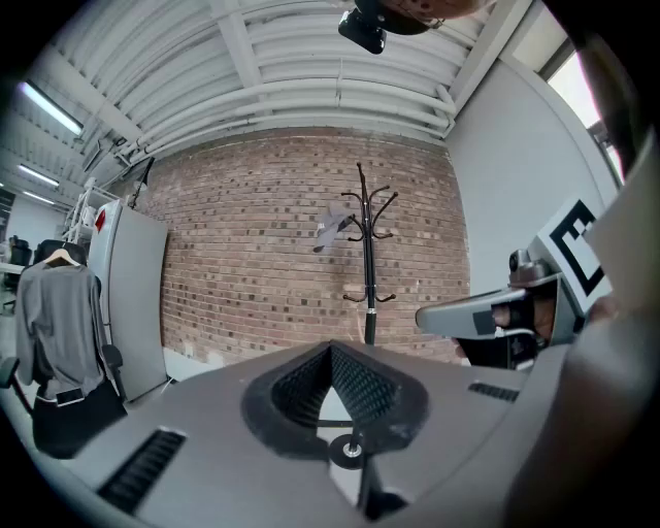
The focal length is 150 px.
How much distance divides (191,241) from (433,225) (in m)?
2.075

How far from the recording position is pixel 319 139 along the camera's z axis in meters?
1.223

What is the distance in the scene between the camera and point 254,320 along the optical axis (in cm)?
102.7

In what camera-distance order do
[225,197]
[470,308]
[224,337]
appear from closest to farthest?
[470,308], [224,337], [225,197]

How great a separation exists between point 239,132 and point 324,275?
1779mm

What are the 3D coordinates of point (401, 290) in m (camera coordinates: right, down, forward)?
(0.522, 0.194, 1.069)

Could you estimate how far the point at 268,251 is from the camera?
1.089 metres

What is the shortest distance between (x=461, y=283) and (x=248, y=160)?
86.01 inches

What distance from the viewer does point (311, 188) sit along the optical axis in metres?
1.155

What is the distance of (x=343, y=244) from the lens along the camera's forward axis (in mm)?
1102

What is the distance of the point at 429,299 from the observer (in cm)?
106.4

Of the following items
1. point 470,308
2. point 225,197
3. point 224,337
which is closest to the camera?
point 470,308

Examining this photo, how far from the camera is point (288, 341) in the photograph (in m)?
1.012

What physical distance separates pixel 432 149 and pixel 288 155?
1.477m

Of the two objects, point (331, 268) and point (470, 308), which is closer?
point (470, 308)

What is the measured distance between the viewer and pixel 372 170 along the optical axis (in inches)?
46.72

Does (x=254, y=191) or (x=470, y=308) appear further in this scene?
(x=254, y=191)

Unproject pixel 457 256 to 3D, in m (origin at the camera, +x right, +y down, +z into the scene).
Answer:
(1.084, -0.064, 1.112)

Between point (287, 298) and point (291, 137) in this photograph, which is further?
point (291, 137)

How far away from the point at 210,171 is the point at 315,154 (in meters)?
1.039

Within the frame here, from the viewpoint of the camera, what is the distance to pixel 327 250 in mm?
1095

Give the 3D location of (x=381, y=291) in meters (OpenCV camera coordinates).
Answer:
(0.362, 0.196, 1.066)

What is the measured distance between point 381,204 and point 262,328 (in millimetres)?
1289
